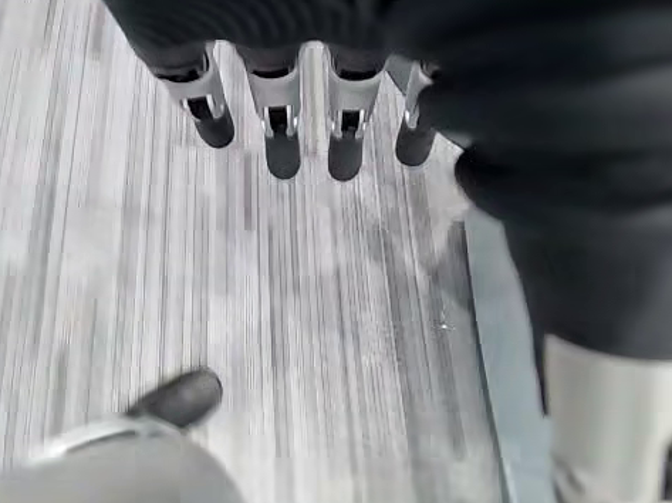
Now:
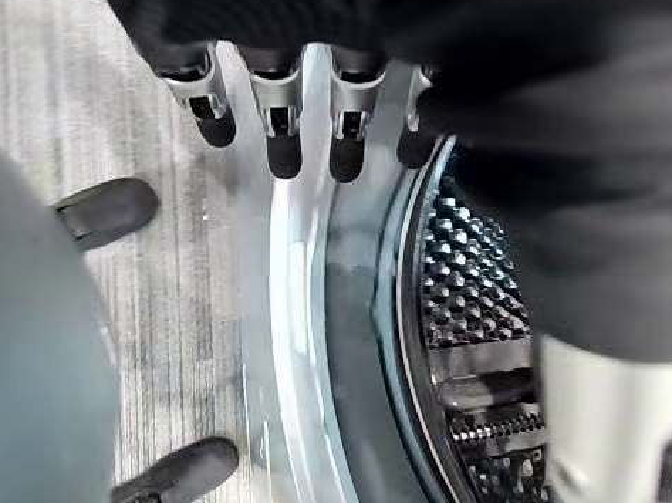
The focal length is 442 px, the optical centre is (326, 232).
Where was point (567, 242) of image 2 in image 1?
on the gripper
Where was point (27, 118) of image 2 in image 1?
[296, 250]
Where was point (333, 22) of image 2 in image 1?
on the gripper
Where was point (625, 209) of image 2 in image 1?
on the gripper
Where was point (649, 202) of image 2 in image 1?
on the gripper
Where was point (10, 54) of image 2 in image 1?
[286, 204]
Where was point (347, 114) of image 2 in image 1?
on the gripper
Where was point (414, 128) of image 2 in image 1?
on the gripper
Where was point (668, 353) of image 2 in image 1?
on the gripper
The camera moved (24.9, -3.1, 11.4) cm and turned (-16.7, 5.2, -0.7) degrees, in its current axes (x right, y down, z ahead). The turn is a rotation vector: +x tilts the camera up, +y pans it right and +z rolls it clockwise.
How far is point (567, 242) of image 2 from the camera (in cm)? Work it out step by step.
In image 1: it moves with the camera, so can't triangulate
Depth by eye ≈ 7.0 cm
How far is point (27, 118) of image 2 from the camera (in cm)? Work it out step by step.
In image 1: (296, 250)
Lens distortion: small
With the camera's turn undone = (296, 250) rotated by (16.7, -5.2, 0.7) degrees = (254, 118)
Disparity in x = 254 - 27 = 227 px
Pixels from centre = 254 - 326 = -72 px
Depth = (focal length × move right - pixels from centre × move ahead) / disparity = (442 × 24.9 - (-72) × 11.4) / 227 = (11005.8 - (-820.8)) / 227 = 11826.6 / 227 = 52.1 cm
